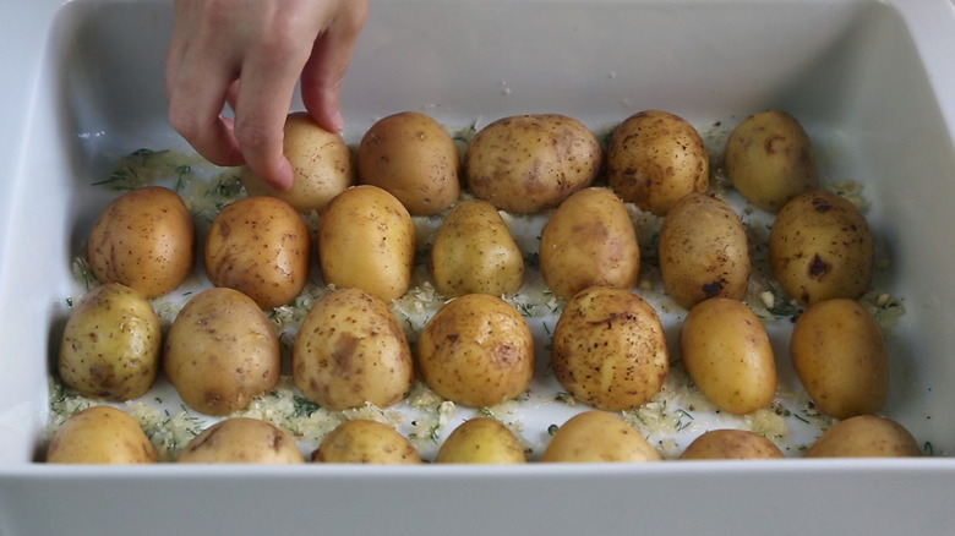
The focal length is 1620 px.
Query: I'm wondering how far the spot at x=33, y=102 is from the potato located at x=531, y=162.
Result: 7.8 inches
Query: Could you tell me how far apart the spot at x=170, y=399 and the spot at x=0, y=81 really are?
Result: 5.6 inches
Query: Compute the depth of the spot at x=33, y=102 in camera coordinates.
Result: 24.9 inches
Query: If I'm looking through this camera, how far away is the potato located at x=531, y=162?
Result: 26.0 inches
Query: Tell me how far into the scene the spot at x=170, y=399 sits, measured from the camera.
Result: 24.0 inches
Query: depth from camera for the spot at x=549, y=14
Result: 26.9 inches
